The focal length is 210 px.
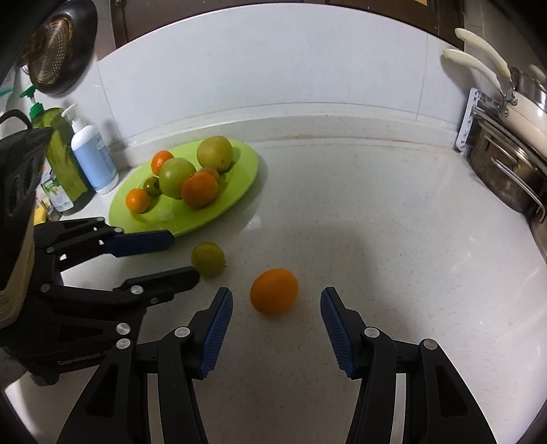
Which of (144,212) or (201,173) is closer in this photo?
(201,173)

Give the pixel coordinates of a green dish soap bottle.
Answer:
[62,164]

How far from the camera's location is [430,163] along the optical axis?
0.933 feet

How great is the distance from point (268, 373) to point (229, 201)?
0.162m

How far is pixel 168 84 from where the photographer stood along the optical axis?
0.814 ft

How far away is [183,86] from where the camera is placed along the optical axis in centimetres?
25.7

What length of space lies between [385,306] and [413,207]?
0.461 feet

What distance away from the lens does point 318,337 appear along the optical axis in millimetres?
137

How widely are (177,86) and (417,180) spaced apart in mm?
403

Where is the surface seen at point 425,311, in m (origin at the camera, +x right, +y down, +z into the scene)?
(0.126, 0.065, 0.137)

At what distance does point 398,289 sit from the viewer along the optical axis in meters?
0.154

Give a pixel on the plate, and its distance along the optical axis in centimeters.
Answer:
[239,191], 21.7 centimeters

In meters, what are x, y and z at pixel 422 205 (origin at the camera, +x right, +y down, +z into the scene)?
(0.183, -0.036, 0.217)

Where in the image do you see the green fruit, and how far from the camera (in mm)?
[208,259], 162 mm

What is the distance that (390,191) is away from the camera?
237 mm

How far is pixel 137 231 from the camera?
0.657 ft

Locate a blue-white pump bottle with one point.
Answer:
[92,157]

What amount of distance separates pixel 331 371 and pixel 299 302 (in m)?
0.059

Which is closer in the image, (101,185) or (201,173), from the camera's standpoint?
(201,173)

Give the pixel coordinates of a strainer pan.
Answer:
[55, 55]

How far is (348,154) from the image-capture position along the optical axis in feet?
0.968

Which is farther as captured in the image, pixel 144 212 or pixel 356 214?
pixel 144 212
